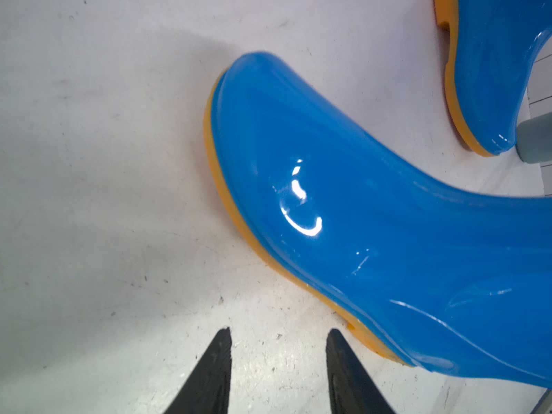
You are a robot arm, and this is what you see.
Operator: What's the z-distance of the point at (493, 25) from the camera, in mm?
Robot: 279
Operator: Depth of the point at (82, 253) from the viewer, in mm?
Robot: 113
Operator: I'd like the distance from the camera to the point at (135, 290). (in mm)
Robot: 123
Operator: Would the point at (144, 110) be more than 300 mm from the camera in this shot? True or false?
Robot: false
Operator: Estimate depth: the point at (139, 363). (in mm)
Robot: 121
Operator: Estimate the camera's range to the point at (23, 250). (in mm)
Robot: 102
Operator: Estimate the distance from the camera to the point at (65, 393). (in mm)
Robot: 105
